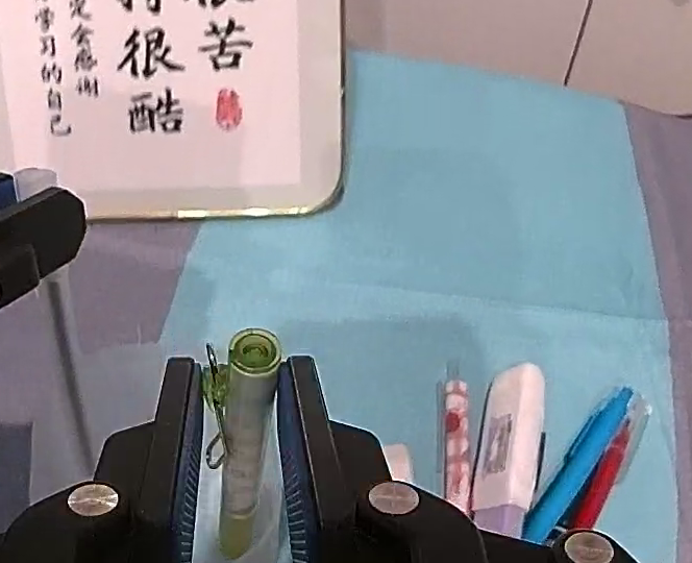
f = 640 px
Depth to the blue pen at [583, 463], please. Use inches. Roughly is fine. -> Approx. 10 inches
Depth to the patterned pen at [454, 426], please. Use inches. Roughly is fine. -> Approx. 10 inches
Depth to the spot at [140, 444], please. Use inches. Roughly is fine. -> Approx. 4 inches
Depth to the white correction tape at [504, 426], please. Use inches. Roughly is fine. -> Approx. 10 inches
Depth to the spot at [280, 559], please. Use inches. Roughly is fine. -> Approx. 9 inches
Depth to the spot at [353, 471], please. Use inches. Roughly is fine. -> Approx. 4 inches
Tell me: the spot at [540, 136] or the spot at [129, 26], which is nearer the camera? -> The spot at [129, 26]
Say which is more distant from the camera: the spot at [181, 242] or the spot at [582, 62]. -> The spot at [582, 62]
